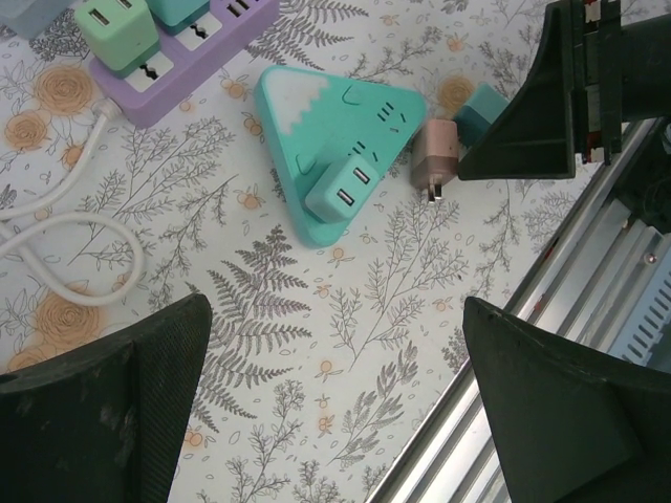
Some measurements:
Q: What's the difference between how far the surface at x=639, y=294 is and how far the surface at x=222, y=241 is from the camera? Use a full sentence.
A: Depth-wise, the surface at x=639, y=294 exceeds the surface at x=222, y=241 by 6.3 centimetres.
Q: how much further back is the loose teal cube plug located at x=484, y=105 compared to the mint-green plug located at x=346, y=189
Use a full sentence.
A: Taking the mint-green plug located at x=346, y=189 as the reference, the loose teal cube plug located at x=484, y=105 is farther away by 9.1 centimetres.
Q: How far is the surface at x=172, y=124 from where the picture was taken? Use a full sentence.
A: From the lens, the surface at x=172, y=124 is about 32.3 centimetres away.
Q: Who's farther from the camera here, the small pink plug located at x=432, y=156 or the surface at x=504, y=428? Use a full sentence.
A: As for the small pink plug located at x=432, y=156 and the surface at x=504, y=428, the farther away is the small pink plug located at x=432, y=156.
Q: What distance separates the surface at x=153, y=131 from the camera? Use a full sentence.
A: The camera sees the surface at x=153, y=131 at a depth of 32.0 centimetres.
